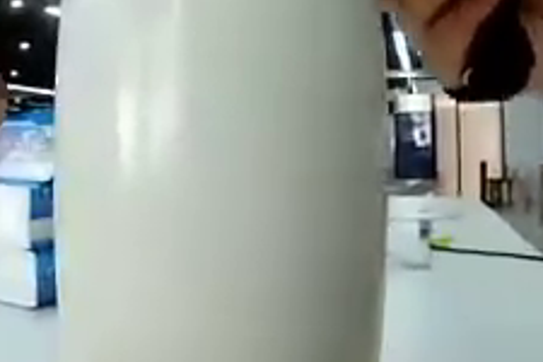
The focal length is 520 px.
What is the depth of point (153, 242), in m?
0.071
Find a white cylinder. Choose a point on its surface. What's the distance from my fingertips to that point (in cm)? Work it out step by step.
Where the fingertips would meet: at (229, 353), depth ≈ 12.4 cm
White cylinder: at (220, 59), depth ≈ 7.0 cm
Ahead = object depth − fingertip depth = 7.0 − 12.4 = -5.4 cm
Right of the fingertips ≈ 0.0 cm
Down from the fingertips ≈ -6.4 cm
Straight-line distance = √(ahead² + right² + down²) = √((-5.4)² + 0.0² + (-6.4)²) = 8.4 cm
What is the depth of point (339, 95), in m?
0.076
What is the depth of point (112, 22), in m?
0.074
